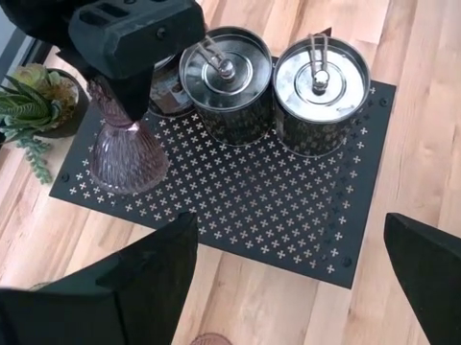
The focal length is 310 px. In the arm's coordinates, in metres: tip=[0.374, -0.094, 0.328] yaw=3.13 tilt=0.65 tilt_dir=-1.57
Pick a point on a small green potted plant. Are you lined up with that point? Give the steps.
Small green potted plant: at (28, 101)
Where the gripper would land if lowered straight down: (280, 256)
Gap right in the image: about -0.316 m
Gap up in the image: about 0.194 m
Image right, in the arm's axes = (cos(yaw), sin(yaw)) = (cos(3.13), sin(3.13)) = (-1.000, 0.012)
Image up, in the arm's axes = (-sin(yaw), cos(yaw)) = (-0.012, -1.000)
Move = gap right * image right + gap up * image up = -0.316 * (-1.000, 0.012) + 0.194 * (-0.012, -1.000) = (0.314, -0.198) m
Goal = tip + move = (0.374, -0.094) + (0.314, -0.198) = (0.688, -0.292) m
Distance to move = sqrt(0.314^2 + (-0.198)^2) = 0.371 m
Lined up (within 0.02 m)? 0.371 >= 0.02, so no
